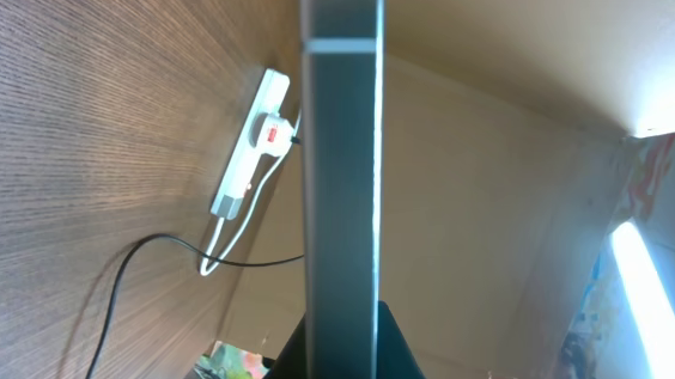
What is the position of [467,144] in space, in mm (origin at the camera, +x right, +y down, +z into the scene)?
(309, -108, 911)

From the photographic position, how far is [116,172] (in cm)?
26.9

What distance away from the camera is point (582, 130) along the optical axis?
2.980 ft

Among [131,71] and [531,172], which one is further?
[531,172]

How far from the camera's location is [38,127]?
0.190 meters

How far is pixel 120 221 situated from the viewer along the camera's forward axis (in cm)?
29.8

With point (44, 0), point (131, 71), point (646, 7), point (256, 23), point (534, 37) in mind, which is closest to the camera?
point (44, 0)

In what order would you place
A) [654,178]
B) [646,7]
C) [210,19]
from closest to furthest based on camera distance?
1. [210,19]
2. [646,7]
3. [654,178]

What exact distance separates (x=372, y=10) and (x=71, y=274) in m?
0.293

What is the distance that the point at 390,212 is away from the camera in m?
0.921

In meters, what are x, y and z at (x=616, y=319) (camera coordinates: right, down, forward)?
(1.891, 0.884, 2.548)

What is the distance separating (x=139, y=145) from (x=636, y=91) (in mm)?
782

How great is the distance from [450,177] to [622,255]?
7.220ft

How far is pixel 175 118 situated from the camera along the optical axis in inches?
12.57

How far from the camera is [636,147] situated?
0.909 meters

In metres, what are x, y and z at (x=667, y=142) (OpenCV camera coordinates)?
(2.125, -0.300, 2.391)

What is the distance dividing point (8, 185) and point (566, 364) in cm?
317.4

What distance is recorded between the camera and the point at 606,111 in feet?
2.572

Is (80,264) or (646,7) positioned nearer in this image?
(80,264)

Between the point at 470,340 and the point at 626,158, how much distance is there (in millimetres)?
587

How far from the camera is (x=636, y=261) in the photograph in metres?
2.361

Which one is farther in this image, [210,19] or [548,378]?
[548,378]

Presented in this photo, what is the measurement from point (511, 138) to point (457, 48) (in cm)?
30.2
